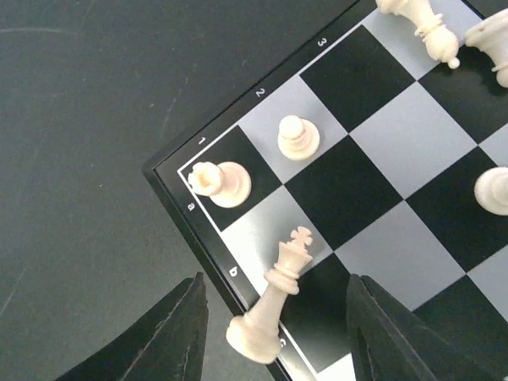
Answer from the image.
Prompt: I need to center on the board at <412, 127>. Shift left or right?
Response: Right.

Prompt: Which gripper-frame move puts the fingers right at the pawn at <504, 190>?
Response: Right by 0.071 m / up by 0.024 m / forward by 0.020 m.

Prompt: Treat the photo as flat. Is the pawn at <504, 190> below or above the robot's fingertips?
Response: Above.

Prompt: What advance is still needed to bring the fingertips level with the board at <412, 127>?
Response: Roughly 0.046 m.

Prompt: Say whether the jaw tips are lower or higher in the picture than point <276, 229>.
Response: Lower.

